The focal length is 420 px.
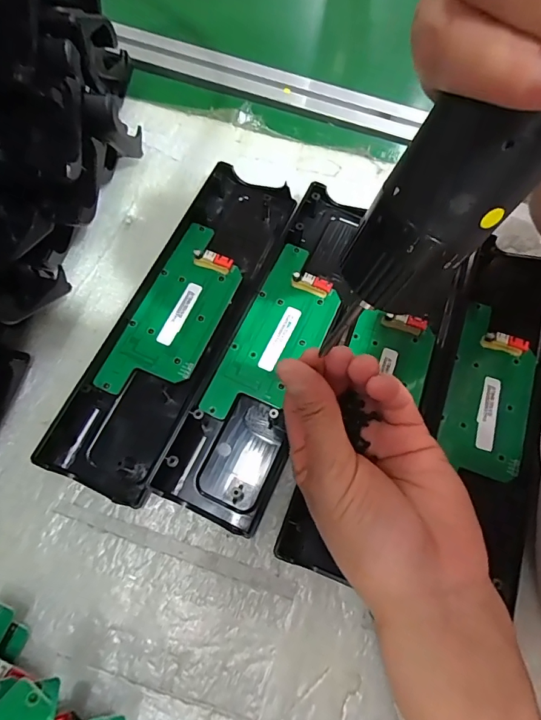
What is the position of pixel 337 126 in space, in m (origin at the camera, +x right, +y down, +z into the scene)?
(0.061, -0.215, 0.378)

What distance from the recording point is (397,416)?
0.20 meters

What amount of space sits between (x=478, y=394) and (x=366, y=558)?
0.16m

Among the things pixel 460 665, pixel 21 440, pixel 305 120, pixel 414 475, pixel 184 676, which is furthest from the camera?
pixel 305 120

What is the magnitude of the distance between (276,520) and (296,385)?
0.379ft

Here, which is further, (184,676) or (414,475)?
(184,676)

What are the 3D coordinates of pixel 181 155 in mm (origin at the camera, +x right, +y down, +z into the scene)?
(-74, -171, 347)

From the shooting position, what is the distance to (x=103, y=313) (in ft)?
0.97

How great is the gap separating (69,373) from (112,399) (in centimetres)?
3.8

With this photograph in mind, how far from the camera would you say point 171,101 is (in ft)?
1.26

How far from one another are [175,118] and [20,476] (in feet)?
1.02

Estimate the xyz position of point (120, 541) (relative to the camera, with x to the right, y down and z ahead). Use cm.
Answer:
(-8.8, 10.6, 24.9)

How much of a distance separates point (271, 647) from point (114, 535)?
0.11m

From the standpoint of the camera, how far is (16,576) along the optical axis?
0.24 m

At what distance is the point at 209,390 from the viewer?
268 millimetres

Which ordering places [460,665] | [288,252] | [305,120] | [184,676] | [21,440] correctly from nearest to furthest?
[460,665] → [184,676] → [21,440] → [288,252] → [305,120]

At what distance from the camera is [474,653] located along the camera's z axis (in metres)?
0.16

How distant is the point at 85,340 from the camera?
0.29 m

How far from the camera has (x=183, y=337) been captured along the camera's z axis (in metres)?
0.28

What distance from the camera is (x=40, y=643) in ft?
0.76

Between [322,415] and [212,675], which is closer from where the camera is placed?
[322,415]

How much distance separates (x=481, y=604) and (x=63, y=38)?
37.6 cm
